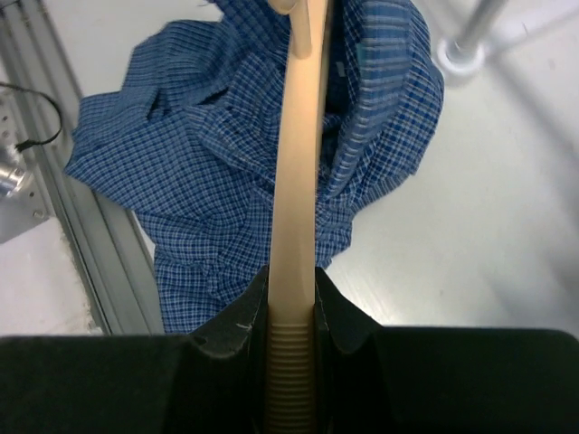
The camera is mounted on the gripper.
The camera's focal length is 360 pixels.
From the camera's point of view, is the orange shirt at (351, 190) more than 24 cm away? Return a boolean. No orange shirt in view
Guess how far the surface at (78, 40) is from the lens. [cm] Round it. 50 cm
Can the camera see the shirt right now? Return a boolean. True
